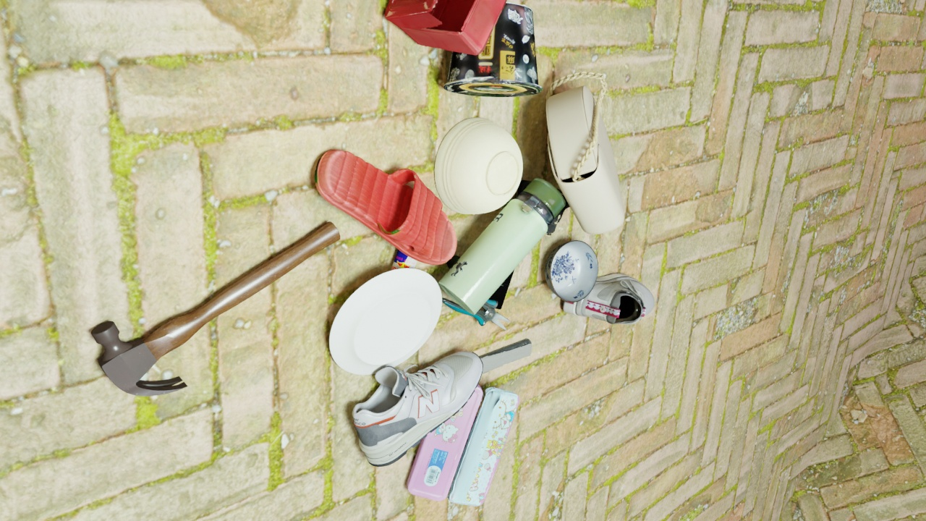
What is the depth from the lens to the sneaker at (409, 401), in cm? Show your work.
Edges: (361, 449), (477, 355)
True size across the line of sight ≈ 23.2 cm
Size in pixels = √((477 − 361)² + (449 − 355)²) = 149 px
Focal length ≈ 660 px
Distance = focal length × true size / size in pixels = 660 × 23.2 / 149 = 102.8 cm
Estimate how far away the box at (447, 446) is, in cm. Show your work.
Edges: (491, 387), (450, 502)
True size across the line of sight ≈ 20.9 cm
Size in pixels = √((491 − 450)² + (502 − 387)²) = 122 px
Distance = focal length × true size / size in pixels = 660 × 20.9 / 122 = 113.1 cm
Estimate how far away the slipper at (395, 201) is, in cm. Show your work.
Edges: (320, 156), (456, 248)
True size across the line of sight ≈ 22.5 cm
Size in pixels = √((456 − 320)² + (248 − 156)²) = 164 px
Distance = focal length × true size / size in pixels = 660 × 22.5 / 164 = 90.5 cm
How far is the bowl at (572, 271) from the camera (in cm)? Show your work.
Edges: (572, 240), (572, 302)
True size across the line of sight ≈ 11.2 cm
Size in pixels = 302 − 240 = 62 px
Distance = focal length × true size / size in pixels = 660 × 11.2 / 62 = 119.2 cm
